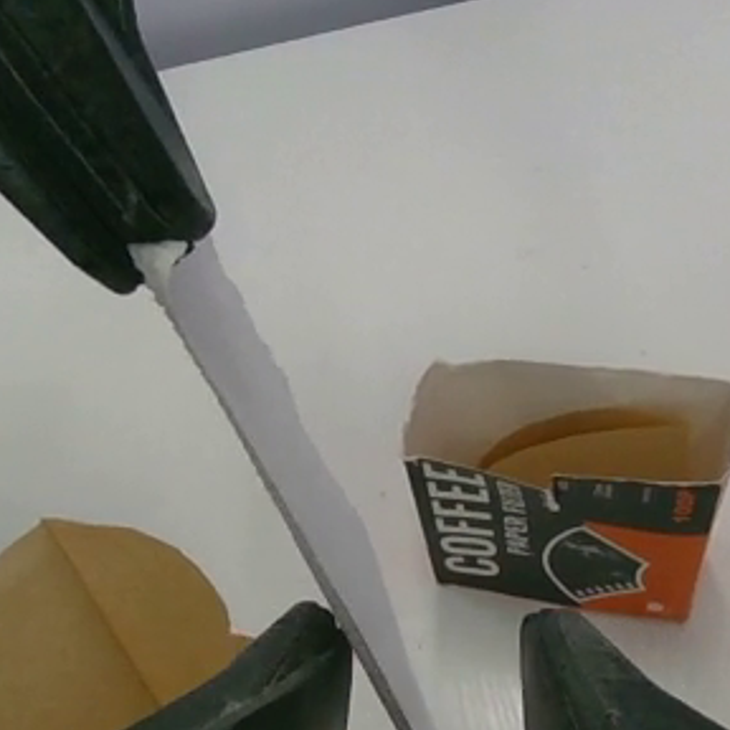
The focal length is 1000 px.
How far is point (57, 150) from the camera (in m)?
0.095
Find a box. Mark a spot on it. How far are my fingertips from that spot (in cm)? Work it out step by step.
Where the fingertips would meet: at (435, 624), depth ≈ 14.9 cm
Box: at (569, 482), depth ≈ 41.0 cm
Forward = object depth − fingertip depth = 41.0 − 14.9 = 26.1 cm
Right of the fingertips ≈ 5.0 cm
Down from the fingertips ≈ -2.5 cm
Straight-line distance = √(forward² + right² + down²) = √(26.1² + 5.0² + (-2.5)²) = 26.7 cm
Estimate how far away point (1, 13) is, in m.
0.089
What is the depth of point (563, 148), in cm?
68.3
